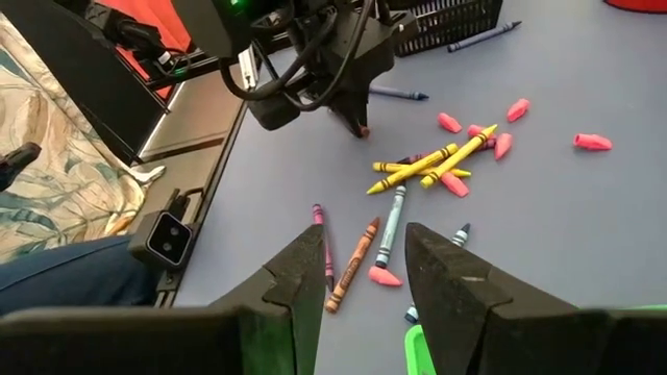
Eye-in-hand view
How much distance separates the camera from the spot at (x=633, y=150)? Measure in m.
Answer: Around 0.26 metres.
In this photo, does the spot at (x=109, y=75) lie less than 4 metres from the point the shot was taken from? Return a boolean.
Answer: True
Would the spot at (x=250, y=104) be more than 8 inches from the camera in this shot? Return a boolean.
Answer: True
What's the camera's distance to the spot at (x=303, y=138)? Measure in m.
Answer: Around 0.42 metres.
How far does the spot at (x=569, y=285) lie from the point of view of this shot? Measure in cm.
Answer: Around 22 centimetres.
